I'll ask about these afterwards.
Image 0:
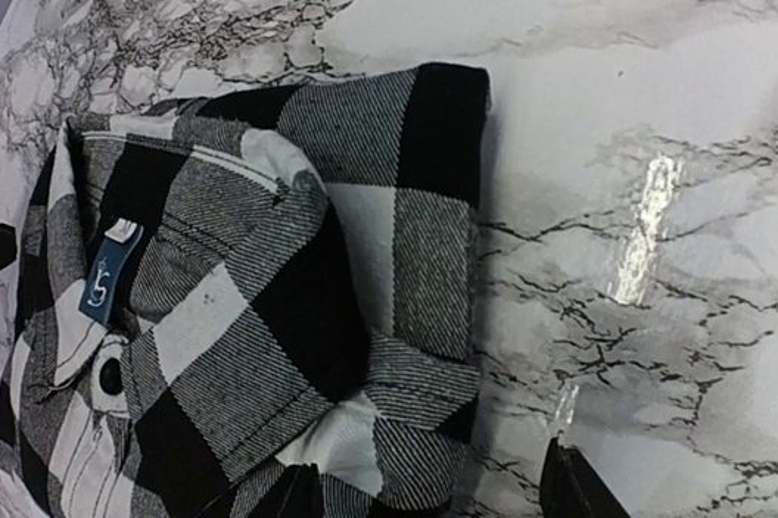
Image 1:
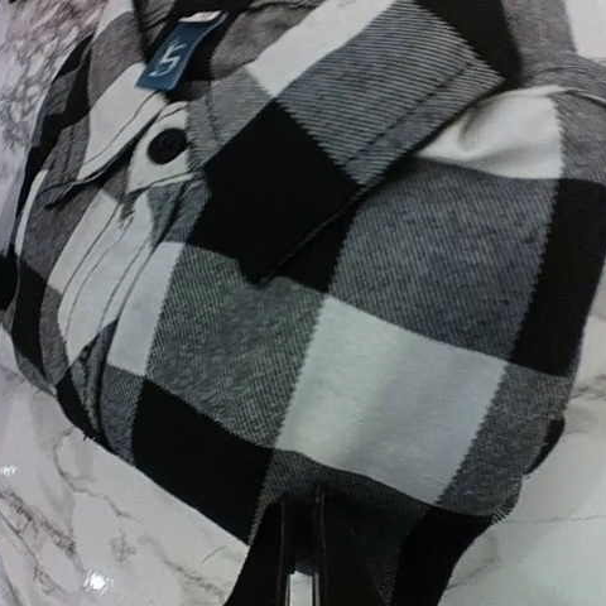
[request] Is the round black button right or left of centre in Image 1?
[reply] left
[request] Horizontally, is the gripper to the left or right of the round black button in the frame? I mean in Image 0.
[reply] right
